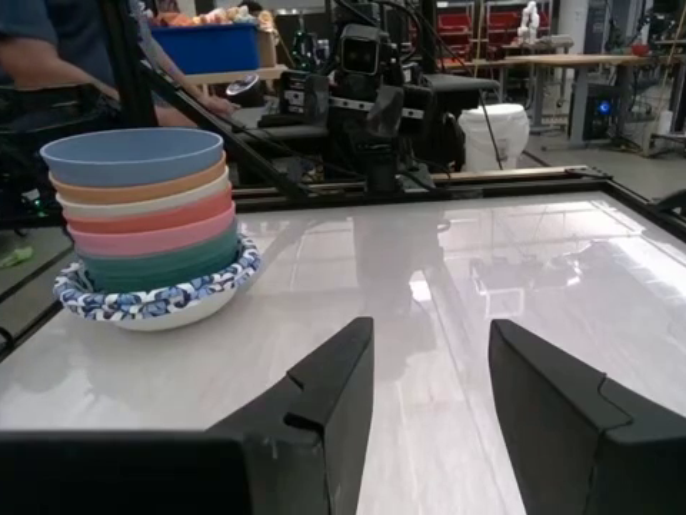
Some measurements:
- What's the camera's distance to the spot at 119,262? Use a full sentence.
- In this image, the depth of the spot at 119,262 is roughly 419 mm.
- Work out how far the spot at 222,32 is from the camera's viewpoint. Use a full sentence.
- The distance between the lens and the spot at 222,32 is 2183 mm.
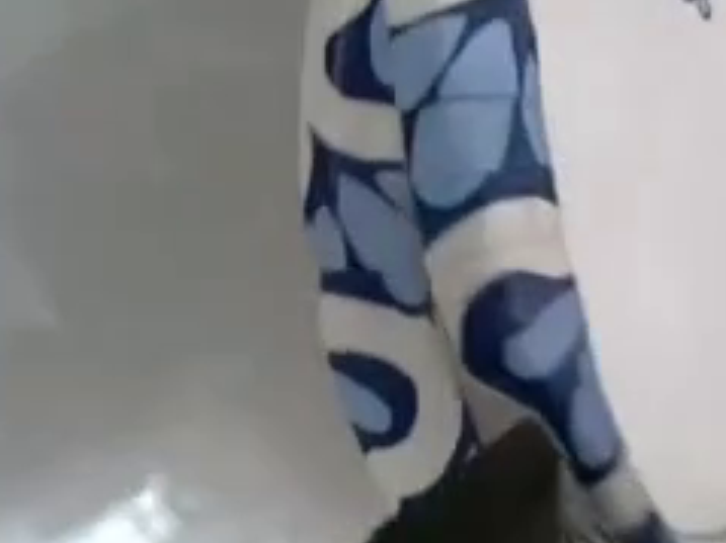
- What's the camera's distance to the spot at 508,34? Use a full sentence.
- In this image, the depth of the spot at 508,34 is roughly 111 mm.
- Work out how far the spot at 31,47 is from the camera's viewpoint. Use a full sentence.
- The distance between the lens and the spot at 31,47 is 165 mm.
